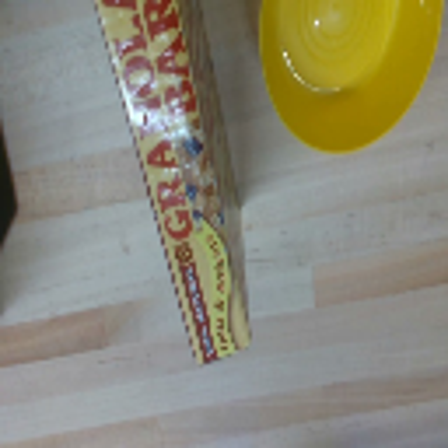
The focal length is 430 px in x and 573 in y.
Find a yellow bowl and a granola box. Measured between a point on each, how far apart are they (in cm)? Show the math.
Yellow bowl: at (351, 68), depth ≈ 31.5 cm
Granola box: at (183, 166), depth ≈ 18.6 cm
Offset in the image plane ≈ 12.8 cm
Depth offset = 31.5 − 18.6 = 12.9 cm
Distance = √(offset in the image plane² + depth offset²) = √(12.8² + 12.9²) = 18.2 cm
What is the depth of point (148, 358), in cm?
40.0
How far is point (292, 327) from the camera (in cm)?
38.8
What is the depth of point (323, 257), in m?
0.36
